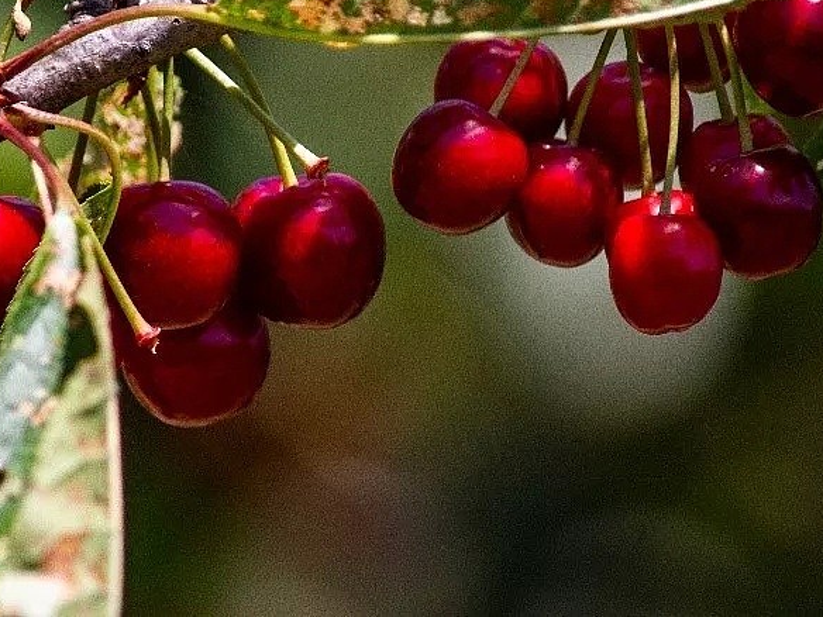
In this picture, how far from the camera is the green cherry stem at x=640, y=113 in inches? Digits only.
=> 12.5
